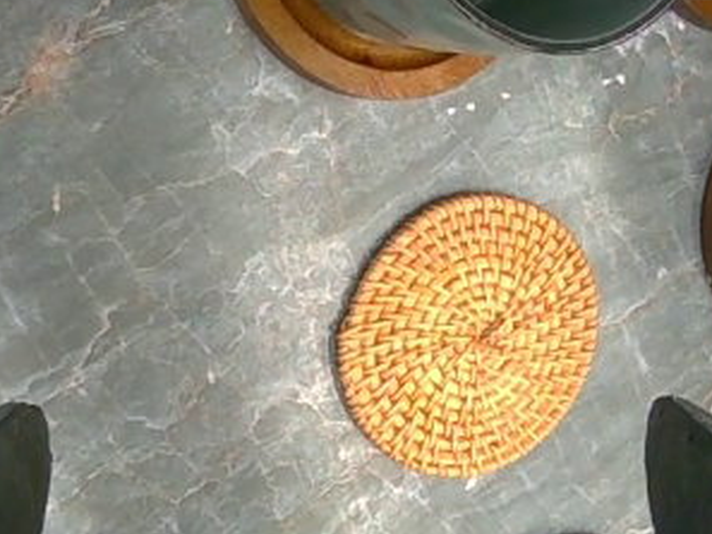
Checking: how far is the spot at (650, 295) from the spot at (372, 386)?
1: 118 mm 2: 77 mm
1
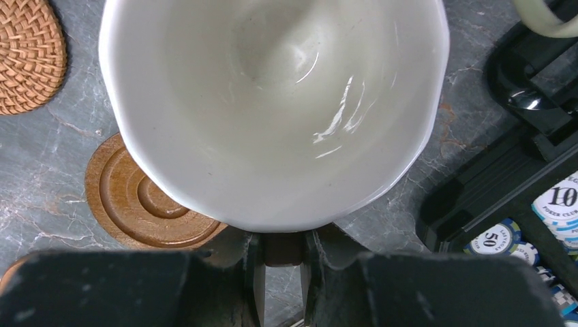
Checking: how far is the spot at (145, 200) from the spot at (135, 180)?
18 mm
